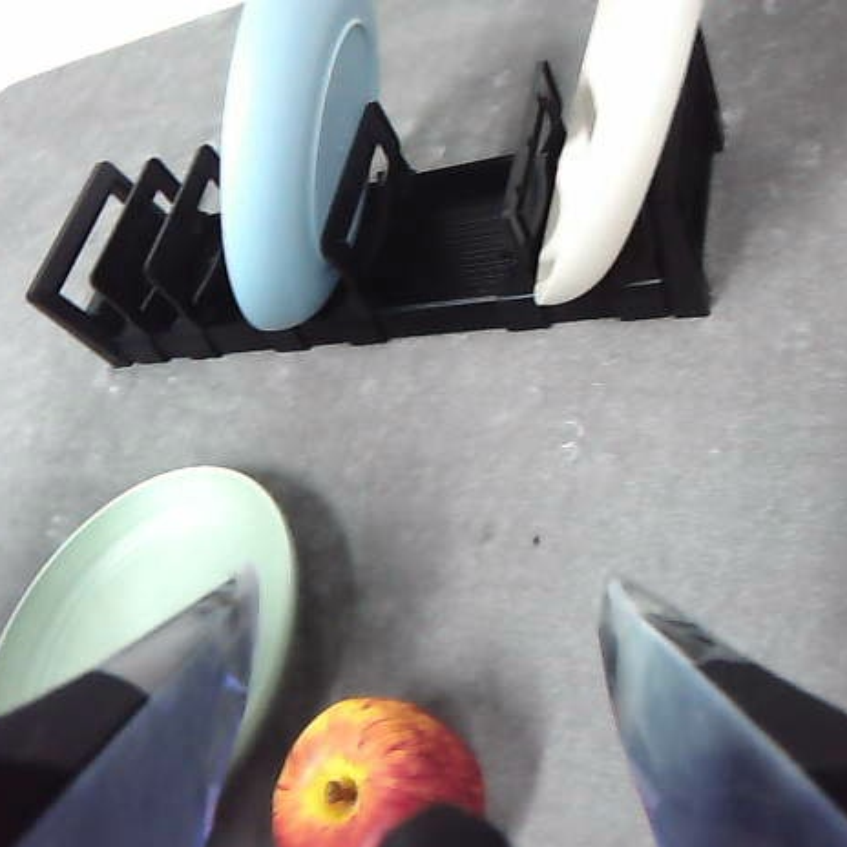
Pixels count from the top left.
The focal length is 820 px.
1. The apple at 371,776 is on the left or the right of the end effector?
Aligning the TCP with the apple at 371,776 requires a shift to the left.
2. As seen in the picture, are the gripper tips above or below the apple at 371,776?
The gripper tips appear above the apple at 371,776 in the picture.
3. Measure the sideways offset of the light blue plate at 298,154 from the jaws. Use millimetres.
In the left-right direction, the light blue plate at 298,154 is displaced from the claw by 56 millimetres left.
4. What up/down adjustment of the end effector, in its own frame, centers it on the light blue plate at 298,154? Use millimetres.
The TCP, moving up or down in the gripper's own frame to center on the light blue plate at 298,154, needs to go 57 millimetres up.
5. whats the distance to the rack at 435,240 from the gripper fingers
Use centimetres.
From the fingertips, the distance to the rack at 435,240 comes to 37.6 centimetres.
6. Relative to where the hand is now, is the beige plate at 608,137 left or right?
To bring the tool in line with the beige plate at 608,137, nudge it right.
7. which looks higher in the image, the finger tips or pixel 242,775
In the image, the finger tips appear higher than pixel 242,775.
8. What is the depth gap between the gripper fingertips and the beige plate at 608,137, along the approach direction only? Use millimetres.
Measured along the approach axis, the fingertips are short of the beige plate at 608,137 by 183 millimetres.
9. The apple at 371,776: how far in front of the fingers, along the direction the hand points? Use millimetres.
Measured along the approach axis, the fingertips are short of the apple at 371,776 by 102 millimetres.
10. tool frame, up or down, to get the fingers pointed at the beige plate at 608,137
For pointing at the beige plate at 608,137, the required vertical shift in the end effector's frame is up.
